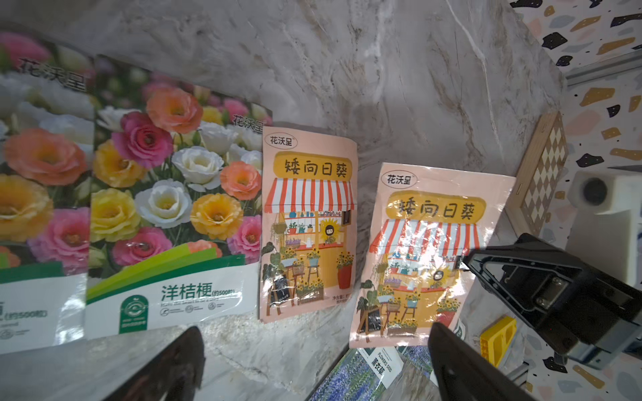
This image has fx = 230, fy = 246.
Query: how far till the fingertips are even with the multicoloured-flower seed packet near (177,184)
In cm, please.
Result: The approach-axis offset between the TCP and the multicoloured-flower seed packet near (177,184) is 9.6cm.
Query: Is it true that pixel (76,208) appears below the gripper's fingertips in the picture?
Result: No.
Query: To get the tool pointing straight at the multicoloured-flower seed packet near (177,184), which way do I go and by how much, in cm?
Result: To center the multicoloured-flower seed packet near (177,184) on the tool axis, the gripper moves 10.4cm left and 2.7cm up.
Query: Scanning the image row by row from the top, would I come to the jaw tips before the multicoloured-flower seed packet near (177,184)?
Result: No.
